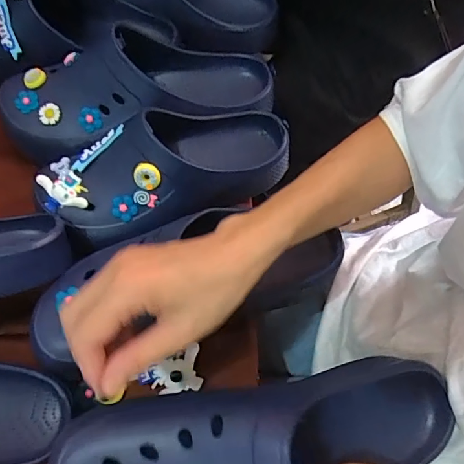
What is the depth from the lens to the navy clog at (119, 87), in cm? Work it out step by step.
Opposite edges: (3, 124), (265, 61)
Physical size across the line of sight ≈ 28.4 cm
Apparent size = √((265 − 3)² + (124 − 61)²) = 269 px
Focal length ≈ 440 px
Distance = focal length × physical size ÷ apparent size = 440 × 28.4 ÷ 269 = 46.5 cm
